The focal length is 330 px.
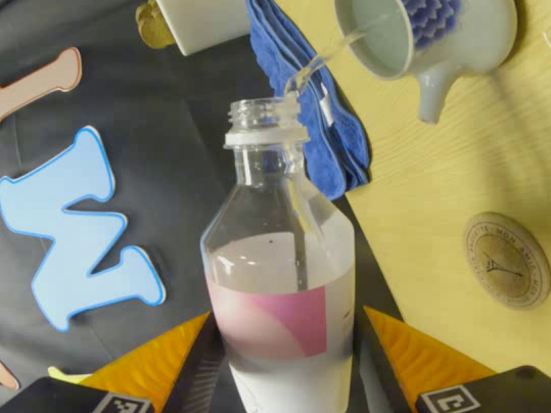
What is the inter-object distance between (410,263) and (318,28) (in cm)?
36.9

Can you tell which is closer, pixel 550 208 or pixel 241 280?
pixel 241 280

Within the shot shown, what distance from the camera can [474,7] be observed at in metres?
0.082

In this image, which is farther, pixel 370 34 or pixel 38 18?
pixel 38 18

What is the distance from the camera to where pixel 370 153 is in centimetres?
37.9

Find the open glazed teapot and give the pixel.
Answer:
(430,20)

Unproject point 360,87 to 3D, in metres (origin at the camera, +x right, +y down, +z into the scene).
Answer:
(0.092, -0.144, 0.321)

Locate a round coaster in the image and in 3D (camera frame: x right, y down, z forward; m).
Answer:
(507, 261), at (0.185, 0.055, 0.211)

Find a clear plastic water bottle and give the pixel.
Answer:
[282,281]

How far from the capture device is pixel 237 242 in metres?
0.107

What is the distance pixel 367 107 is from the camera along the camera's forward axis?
13.01 inches

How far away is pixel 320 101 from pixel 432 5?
318mm

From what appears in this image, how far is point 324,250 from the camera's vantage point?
107 mm

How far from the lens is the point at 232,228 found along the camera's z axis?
110mm

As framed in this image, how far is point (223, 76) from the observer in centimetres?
54.5

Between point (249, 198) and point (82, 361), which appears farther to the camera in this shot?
point (82, 361)

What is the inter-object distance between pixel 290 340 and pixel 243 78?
54.4 cm

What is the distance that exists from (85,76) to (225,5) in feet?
1.124

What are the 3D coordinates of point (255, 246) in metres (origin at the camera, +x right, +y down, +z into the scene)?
(-0.007, 0.015, 0.105)

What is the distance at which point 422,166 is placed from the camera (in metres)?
0.280
